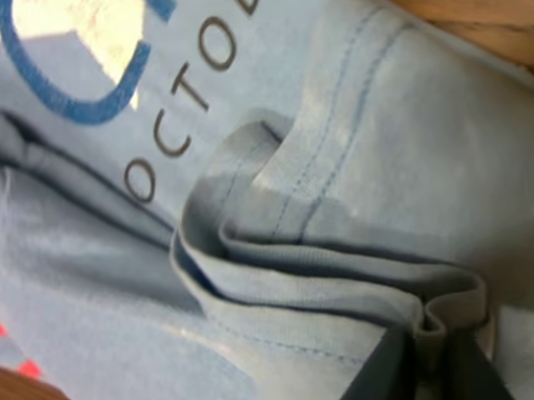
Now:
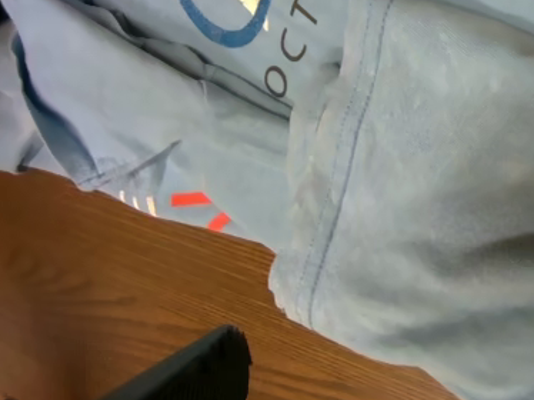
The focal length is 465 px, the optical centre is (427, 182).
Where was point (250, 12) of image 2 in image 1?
[113, 79]
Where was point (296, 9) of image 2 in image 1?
[180, 85]
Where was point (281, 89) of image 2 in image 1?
[148, 192]
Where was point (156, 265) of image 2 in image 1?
out of view
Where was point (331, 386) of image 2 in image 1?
out of view
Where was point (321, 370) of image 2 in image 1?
out of view
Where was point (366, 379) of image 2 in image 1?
out of view
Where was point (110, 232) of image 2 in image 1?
out of view
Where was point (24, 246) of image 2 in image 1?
out of view
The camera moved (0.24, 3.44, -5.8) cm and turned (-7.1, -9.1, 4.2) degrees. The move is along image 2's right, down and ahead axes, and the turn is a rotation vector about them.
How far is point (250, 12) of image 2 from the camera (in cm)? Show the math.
Same point in image 1: (113, 79)
Lens distortion: small
With the camera's turn undone = (113, 79) rotated by (7.1, 9.1, -4.2) degrees = (195, 48)
Parallax in x = 195 − 250 = -55 px
Pixels from centre = 195 − 427 = -232 px
Depth = (focal length × move right − pixels from centre × move ahead) / parallax = (465 × 0.24 − (-232) × (-5.8)) / (-55) = (111.6 − 1345.6) / (-55) = -1234 / (-55) = 22.4 cm
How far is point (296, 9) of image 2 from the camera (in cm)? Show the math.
Same point in image 1: (180, 85)
Lens distortion: small
With the camera's turn undone = (180, 85) rotated by (7.1, 9.1, -4.2) degrees = (254, 47)
Parallax in x = 254 − 296 = -42 px
Pixels from centre = 254 − 427 = -173 px
Depth = (focal length × move right − pixels from centre × move ahead) / parallax = (465 × 0.24 − (-173) × (-5.8)) / (-42) = (111.6 − 1003.4) / (-42) = -891.8 / (-42) = 21.2 cm
